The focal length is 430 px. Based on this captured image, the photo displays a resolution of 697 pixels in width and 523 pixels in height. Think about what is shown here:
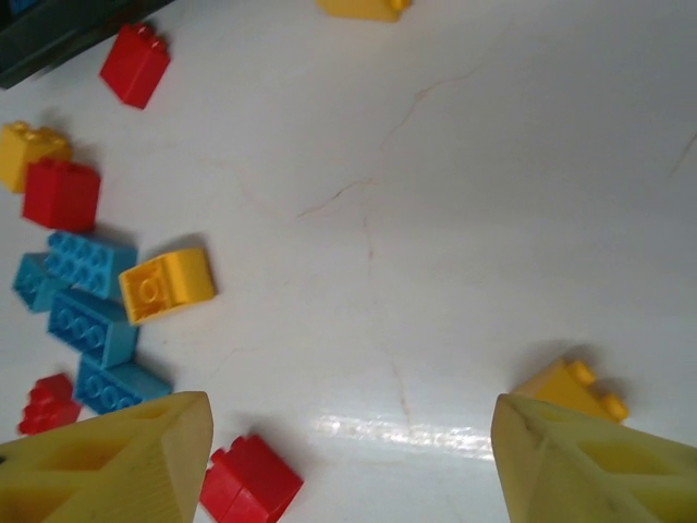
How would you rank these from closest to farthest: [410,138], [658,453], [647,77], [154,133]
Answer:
[658,453]
[647,77]
[410,138]
[154,133]

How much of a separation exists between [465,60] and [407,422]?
0.542 feet

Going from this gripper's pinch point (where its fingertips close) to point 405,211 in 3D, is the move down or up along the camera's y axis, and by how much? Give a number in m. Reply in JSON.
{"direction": "up", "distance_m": 0.057}

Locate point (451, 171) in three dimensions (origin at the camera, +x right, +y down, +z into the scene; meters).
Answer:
(0.046, -0.039, 0.188)

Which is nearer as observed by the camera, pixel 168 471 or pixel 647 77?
pixel 168 471

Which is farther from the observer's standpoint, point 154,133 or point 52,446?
point 154,133

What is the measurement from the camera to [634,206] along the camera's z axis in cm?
15.8

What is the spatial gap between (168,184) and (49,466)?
0.740ft

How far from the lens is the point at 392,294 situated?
20.3cm

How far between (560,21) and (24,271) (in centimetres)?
36.0

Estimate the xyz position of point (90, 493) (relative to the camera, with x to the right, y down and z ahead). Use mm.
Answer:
(-34, 31, 56)

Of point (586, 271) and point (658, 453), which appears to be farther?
point (586, 271)

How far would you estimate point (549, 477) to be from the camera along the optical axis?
7.0 cm

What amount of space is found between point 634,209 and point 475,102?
0.246ft

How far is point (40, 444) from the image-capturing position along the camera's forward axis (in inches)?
2.69

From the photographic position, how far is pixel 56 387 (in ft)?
1.017

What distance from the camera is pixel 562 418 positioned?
7.9 cm

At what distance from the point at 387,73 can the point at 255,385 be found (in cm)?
17.8

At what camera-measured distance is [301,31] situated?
219 millimetres

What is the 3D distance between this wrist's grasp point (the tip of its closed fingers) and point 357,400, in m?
0.125

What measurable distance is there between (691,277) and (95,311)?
309 mm

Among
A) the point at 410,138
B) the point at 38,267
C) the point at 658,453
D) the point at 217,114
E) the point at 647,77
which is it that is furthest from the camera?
the point at 38,267

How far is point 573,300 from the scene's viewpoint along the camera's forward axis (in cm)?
16.8

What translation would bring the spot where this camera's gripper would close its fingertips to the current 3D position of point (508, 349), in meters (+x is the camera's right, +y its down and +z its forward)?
(0.067, 0.003, 0.086)

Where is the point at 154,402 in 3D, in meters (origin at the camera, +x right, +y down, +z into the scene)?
(-0.038, 0.028, 0.085)

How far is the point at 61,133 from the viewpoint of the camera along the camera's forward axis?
1.027ft

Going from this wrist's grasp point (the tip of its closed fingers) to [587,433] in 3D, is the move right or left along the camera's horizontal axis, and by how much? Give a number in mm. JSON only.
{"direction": "right", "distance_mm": 40}
